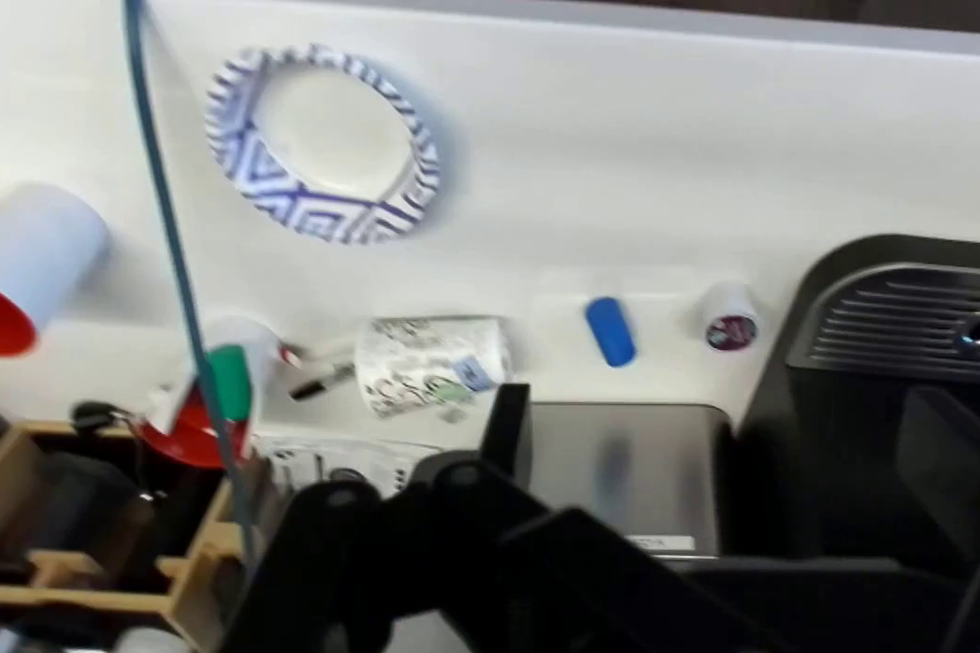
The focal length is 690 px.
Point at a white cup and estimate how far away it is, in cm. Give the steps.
Position in the image: (432, 364)
Edges: (353, 369), (510, 361)
Span in pixels = √((510 - 353)² + (369 - 361)²) = 157 px
Physical span ≈ 12.7 cm
Distance = focal length × physical span / span in pixels = 690 × 12.7 / 157 = 55.8 cm
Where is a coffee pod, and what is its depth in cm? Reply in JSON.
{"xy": [729, 316], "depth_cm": 53.1}
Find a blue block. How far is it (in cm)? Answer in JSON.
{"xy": [611, 332], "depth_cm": 57.4}
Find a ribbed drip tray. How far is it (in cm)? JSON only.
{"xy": [905, 318], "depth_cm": 52.9}
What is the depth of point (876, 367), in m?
0.570
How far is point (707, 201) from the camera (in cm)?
50.9
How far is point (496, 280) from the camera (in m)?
0.575
